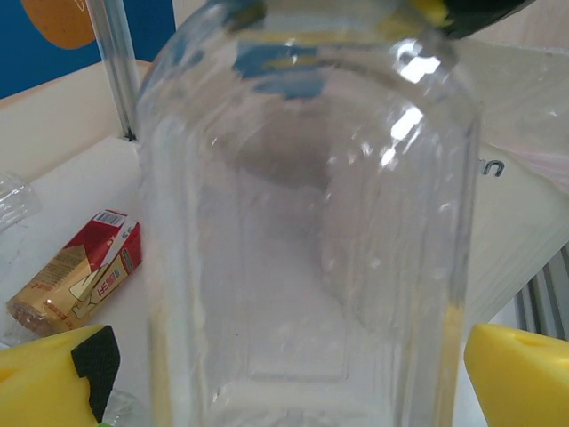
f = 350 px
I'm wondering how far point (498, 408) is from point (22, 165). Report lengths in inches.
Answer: 25.6
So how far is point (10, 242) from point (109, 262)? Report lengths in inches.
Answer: 7.5
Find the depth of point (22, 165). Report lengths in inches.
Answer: 21.0
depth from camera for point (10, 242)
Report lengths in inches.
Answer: 17.7
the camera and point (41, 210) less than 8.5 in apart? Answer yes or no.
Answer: no
